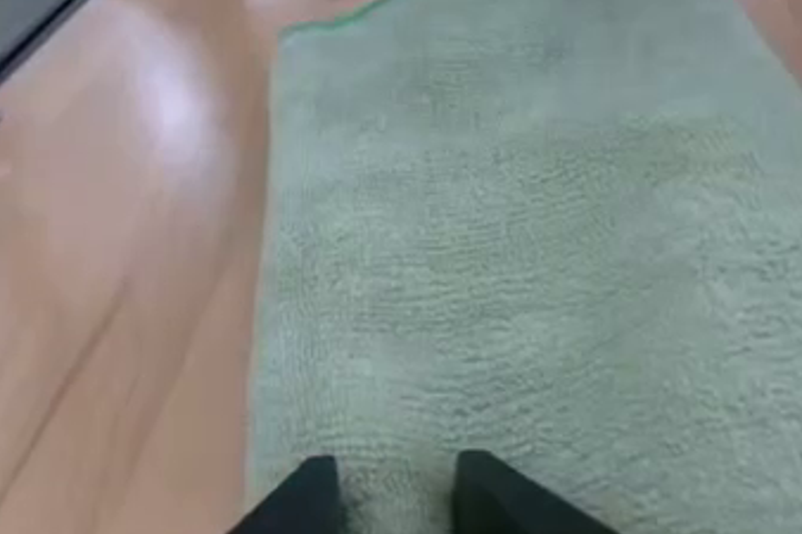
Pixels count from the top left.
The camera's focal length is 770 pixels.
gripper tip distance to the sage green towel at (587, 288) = 5.4 centimeters
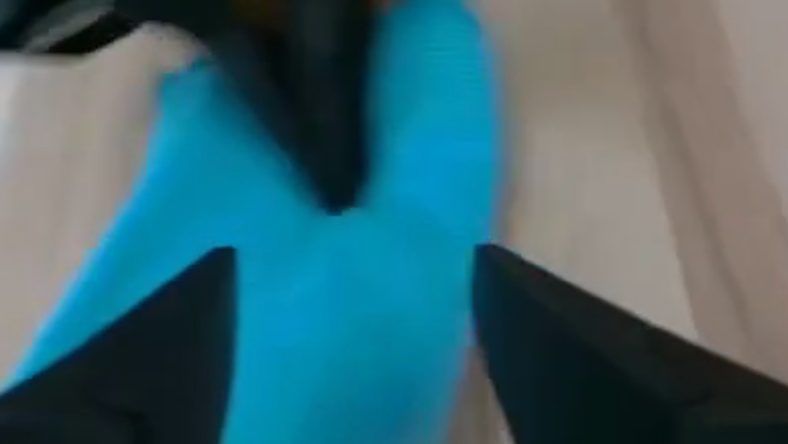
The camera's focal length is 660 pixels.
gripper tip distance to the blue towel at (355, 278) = 5.3 centimeters
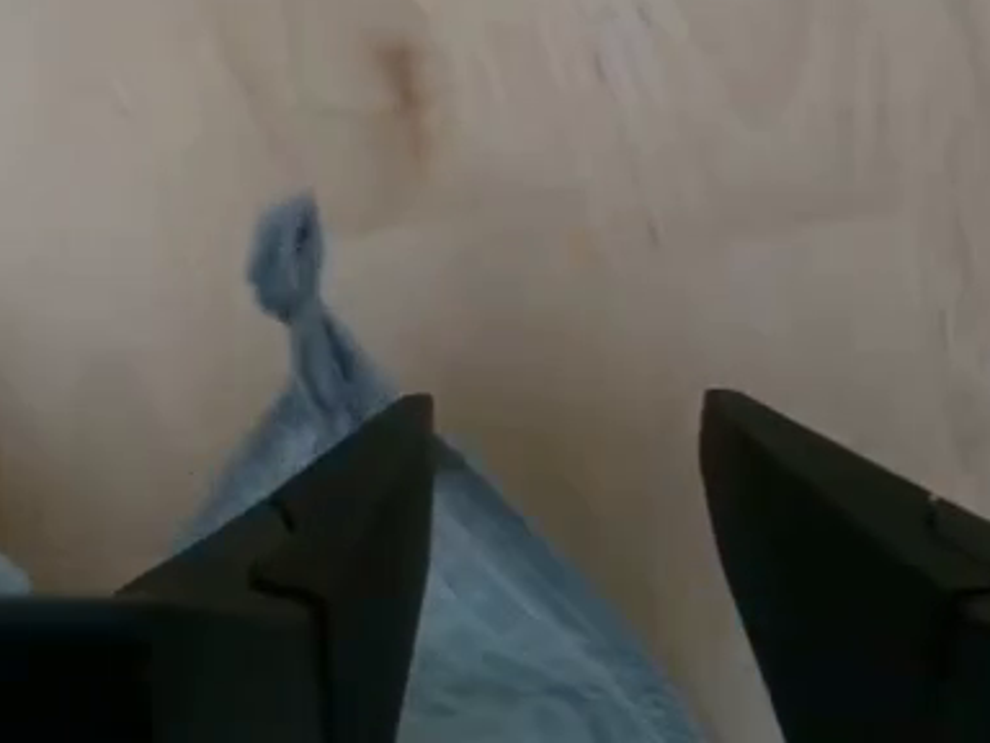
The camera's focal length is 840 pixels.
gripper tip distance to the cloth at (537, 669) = 4.1 centimeters
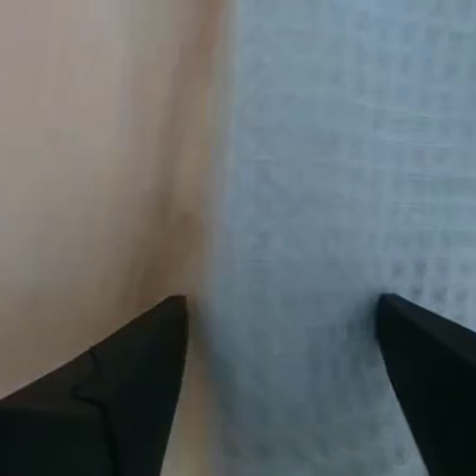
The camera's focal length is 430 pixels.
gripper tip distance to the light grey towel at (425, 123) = 6.2 centimeters
